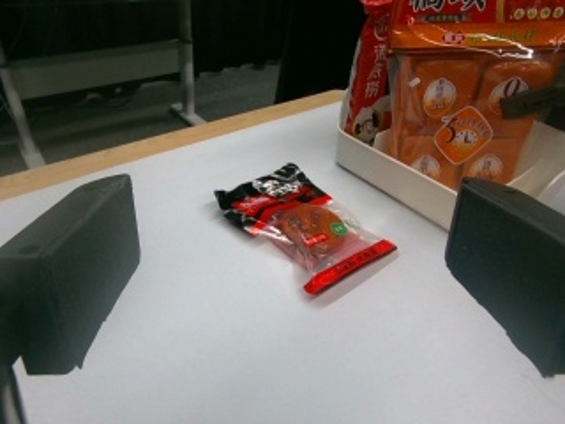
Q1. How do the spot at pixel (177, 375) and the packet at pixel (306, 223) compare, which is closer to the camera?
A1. the spot at pixel (177, 375)

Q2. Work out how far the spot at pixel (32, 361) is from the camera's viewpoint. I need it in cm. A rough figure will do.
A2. 7 centimetres

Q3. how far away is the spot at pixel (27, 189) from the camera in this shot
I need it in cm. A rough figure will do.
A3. 39 centimetres

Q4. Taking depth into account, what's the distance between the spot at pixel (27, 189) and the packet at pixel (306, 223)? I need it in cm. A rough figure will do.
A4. 29 centimetres

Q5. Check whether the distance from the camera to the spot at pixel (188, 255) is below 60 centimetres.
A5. yep

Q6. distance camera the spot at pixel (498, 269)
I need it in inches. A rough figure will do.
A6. 3 inches

